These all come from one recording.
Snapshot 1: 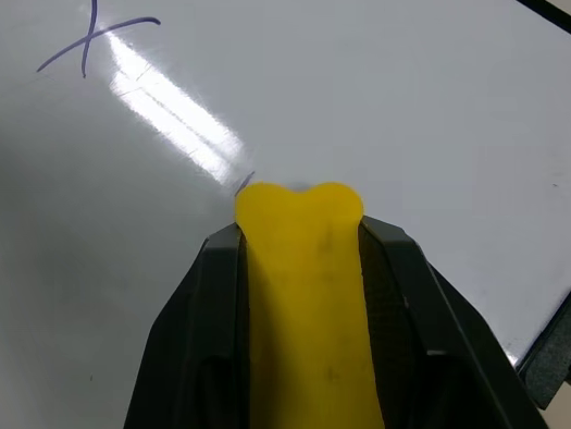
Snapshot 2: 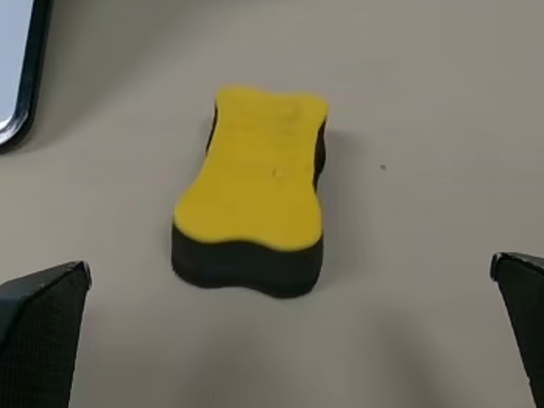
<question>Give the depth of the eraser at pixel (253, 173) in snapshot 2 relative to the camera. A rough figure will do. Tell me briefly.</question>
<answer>Maybe 18 cm.</answer>
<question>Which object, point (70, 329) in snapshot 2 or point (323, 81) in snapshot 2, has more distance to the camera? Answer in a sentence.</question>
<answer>Point (323, 81) in snapshot 2 lies farther out.</answer>
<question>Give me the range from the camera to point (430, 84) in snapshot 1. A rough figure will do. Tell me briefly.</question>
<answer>12 cm from the camera.</answer>
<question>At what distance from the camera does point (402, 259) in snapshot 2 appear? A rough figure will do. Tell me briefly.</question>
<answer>Approximately 18 cm.</answer>
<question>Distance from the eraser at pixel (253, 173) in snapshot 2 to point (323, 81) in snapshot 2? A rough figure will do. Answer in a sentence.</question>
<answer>They're about 8 cm apart.</answer>
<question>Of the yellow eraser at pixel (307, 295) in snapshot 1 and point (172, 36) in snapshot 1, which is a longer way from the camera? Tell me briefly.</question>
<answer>Point (172, 36) in snapshot 1, I'd say.</answer>
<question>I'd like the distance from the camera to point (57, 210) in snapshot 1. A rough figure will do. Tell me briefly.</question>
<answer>About 12 cm from the camera.</answer>
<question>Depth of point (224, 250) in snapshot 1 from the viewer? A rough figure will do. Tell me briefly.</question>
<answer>Close to 8 cm.</answer>
